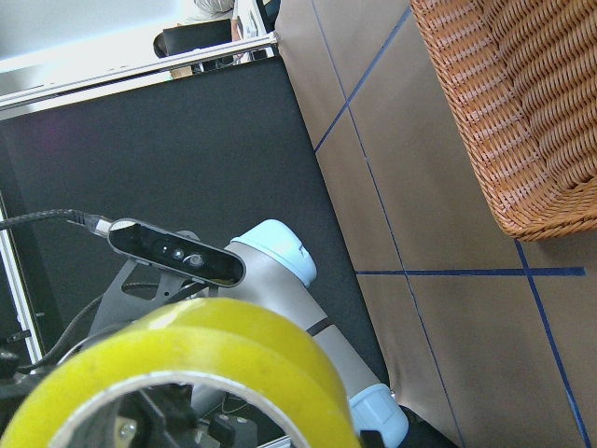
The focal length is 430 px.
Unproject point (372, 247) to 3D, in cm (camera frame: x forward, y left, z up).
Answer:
(110.7, -18.7, -6.5)

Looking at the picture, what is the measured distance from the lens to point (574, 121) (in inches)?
15.93

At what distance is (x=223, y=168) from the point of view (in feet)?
4.417

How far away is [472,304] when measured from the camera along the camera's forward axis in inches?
27.89

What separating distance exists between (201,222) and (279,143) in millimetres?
351

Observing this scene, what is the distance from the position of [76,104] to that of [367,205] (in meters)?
0.938

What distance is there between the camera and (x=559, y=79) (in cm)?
40.8

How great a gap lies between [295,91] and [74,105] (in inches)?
26.70

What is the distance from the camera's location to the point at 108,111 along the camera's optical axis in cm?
132.2

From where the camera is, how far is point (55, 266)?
1244mm

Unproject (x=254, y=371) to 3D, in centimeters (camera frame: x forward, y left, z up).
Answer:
(11.1, 1.2, -3.8)

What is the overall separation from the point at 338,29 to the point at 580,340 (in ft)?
2.339

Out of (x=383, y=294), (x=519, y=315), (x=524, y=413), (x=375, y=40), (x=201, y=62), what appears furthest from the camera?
(x=201, y=62)

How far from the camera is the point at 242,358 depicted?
0.112m

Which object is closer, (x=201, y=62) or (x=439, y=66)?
(x=439, y=66)

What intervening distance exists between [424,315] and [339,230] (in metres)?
0.496

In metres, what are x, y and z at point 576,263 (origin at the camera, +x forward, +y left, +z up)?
(0.468, -0.300, -0.045)

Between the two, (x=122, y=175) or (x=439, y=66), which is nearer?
(x=439, y=66)

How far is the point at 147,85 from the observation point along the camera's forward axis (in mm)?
1345

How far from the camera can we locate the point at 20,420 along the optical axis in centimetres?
10.9

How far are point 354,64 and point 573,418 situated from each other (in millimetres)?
695

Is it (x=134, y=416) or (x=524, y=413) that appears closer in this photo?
(x=134, y=416)

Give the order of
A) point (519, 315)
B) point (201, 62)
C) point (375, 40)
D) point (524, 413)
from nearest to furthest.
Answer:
point (519, 315)
point (524, 413)
point (375, 40)
point (201, 62)
